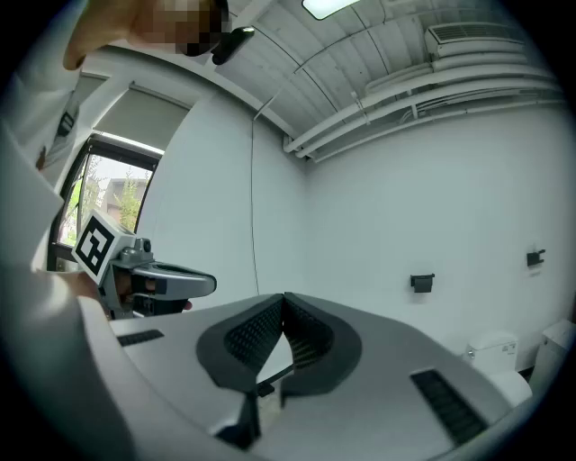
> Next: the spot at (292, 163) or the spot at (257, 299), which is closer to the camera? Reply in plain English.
The spot at (257, 299), I think.
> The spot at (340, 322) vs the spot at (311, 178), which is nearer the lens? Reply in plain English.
The spot at (340, 322) sits closer.
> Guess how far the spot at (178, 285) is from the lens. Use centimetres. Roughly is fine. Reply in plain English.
It's 12 cm away.
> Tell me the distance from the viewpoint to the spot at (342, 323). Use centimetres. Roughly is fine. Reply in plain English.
6 cm from the camera.
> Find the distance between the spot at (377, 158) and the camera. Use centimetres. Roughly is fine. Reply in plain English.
Estimated at 118 cm.
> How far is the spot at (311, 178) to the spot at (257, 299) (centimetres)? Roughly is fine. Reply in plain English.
That's roughly 191 cm.
